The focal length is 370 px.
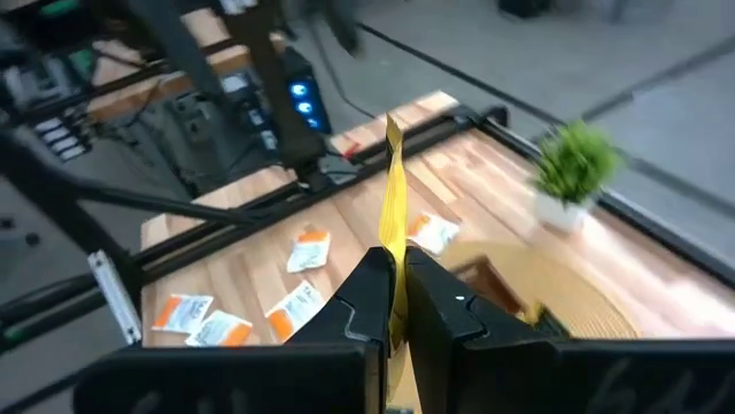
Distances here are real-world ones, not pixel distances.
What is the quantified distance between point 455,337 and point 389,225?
4.8 centimetres

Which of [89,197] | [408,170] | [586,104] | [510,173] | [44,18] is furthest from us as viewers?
[586,104]

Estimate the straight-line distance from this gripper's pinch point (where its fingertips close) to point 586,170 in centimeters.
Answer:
47.0

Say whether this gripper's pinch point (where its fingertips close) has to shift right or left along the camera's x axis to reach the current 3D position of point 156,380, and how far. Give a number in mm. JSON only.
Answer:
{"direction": "left", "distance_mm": 31}

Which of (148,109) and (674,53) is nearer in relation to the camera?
(148,109)

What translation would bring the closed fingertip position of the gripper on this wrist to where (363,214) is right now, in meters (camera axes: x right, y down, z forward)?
(-0.015, 0.002, 0.571)

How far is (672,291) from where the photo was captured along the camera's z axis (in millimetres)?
469

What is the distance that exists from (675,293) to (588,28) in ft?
10.244

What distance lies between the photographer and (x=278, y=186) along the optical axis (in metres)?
0.781

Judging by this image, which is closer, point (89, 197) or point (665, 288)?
point (665, 288)

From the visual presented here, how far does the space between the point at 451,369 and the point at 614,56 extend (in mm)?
3121

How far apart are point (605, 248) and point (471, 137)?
0.346 meters

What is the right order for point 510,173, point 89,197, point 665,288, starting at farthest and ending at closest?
1. point 510,173
2. point 89,197
3. point 665,288

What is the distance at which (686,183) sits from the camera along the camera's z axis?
1.641 metres

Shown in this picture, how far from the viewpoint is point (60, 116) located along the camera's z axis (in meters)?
1.395

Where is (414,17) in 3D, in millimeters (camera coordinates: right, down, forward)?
(492, -1883, 3791)

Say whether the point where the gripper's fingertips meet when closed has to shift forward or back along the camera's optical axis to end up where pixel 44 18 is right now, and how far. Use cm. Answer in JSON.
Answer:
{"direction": "forward", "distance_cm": 4.3}

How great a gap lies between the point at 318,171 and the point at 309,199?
57 millimetres

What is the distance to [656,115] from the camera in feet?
6.573

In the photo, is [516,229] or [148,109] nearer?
[516,229]

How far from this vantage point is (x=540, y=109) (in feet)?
7.349

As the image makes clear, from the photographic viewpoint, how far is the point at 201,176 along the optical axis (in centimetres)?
186.2

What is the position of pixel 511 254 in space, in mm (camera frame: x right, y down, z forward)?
(217, 77, 556)

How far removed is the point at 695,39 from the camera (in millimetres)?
2455

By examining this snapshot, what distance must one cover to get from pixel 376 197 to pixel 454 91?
83.19 inches

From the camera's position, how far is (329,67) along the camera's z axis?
3.286 metres

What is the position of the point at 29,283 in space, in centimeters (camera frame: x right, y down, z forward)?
(-176.9, 42.3, 194.6)
